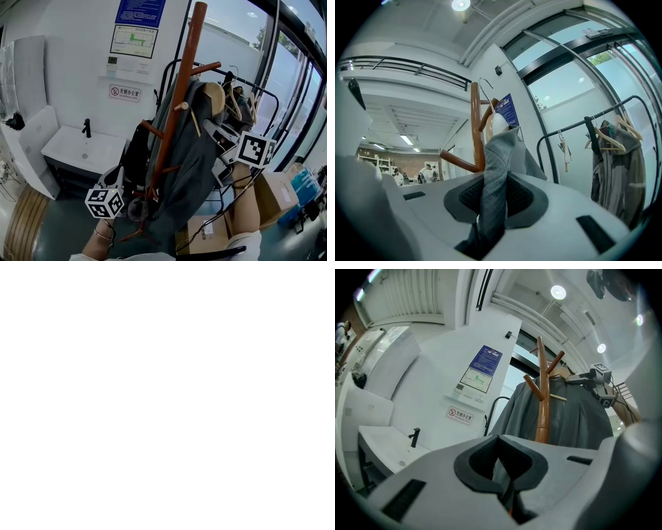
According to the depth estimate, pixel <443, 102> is 111.9 centimetres from the camera.
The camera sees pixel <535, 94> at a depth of 103.6 centimetres.
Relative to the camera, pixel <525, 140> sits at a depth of 69.9 centimetres.
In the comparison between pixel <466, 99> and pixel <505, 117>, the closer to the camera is pixel <505, 117>.
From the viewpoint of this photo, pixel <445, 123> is 198.0 centimetres away.
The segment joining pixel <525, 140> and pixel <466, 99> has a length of 136.5 centimetres.
